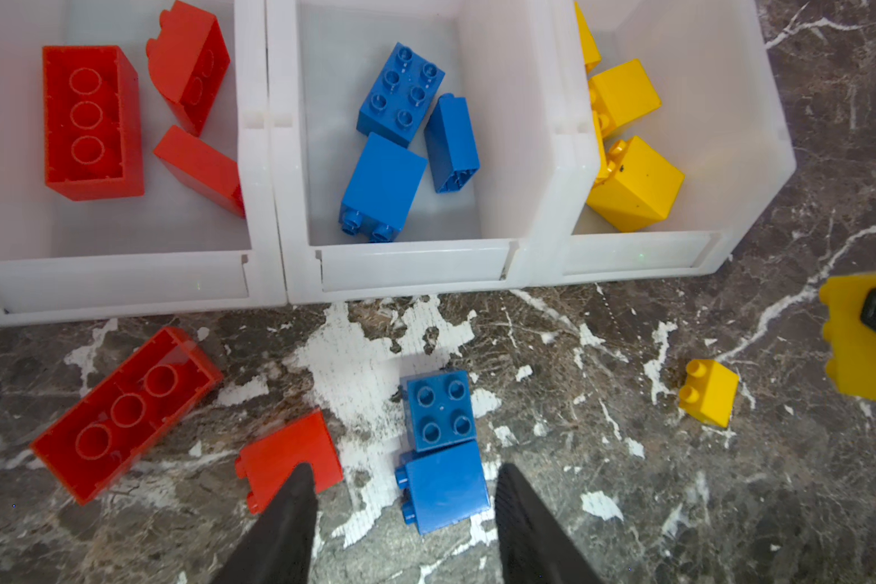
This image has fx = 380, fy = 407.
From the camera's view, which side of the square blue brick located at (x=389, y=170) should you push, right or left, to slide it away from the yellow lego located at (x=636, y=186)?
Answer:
right
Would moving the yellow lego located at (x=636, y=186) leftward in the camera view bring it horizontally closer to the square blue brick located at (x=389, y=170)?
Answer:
yes
